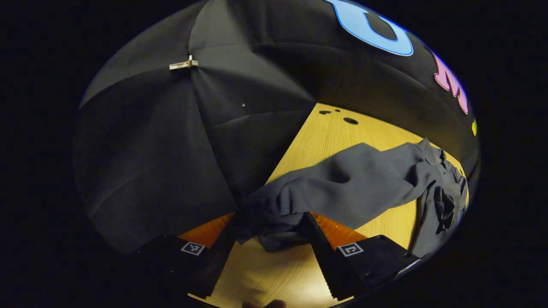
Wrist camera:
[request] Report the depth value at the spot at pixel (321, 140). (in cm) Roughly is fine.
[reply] It's roughly 32 cm from the lens.
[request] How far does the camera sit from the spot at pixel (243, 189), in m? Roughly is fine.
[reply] 0.61 m, roughly.
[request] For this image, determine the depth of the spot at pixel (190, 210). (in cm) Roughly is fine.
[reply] Roughly 43 cm.
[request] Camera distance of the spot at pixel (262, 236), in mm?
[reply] Estimated at 131 mm.
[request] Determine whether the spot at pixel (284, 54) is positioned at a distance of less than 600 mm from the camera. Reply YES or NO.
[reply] YES
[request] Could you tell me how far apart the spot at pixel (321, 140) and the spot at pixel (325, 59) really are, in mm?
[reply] I'd say 334 mm.
